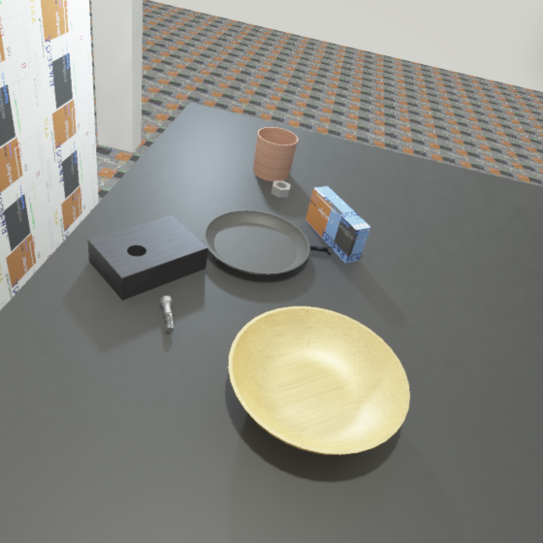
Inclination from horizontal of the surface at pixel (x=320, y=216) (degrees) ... 90 degrees
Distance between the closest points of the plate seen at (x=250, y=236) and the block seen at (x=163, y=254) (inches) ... 0.4 inches
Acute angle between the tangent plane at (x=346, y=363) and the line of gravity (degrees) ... 57 degrees
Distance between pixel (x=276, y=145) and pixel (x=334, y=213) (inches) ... 6.4 inches
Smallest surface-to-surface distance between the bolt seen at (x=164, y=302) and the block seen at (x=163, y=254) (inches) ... 1.0 inches
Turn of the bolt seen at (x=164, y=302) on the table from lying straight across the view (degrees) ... 76 degrees
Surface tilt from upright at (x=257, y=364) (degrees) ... 54 degrees
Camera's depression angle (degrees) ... 38 degrees
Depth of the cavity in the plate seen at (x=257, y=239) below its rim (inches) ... 0.5 inches
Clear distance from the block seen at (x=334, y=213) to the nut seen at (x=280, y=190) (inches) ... 2.4 inches
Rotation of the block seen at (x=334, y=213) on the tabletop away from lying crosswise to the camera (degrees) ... 62 degrees
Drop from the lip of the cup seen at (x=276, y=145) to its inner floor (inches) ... 2.3 inches
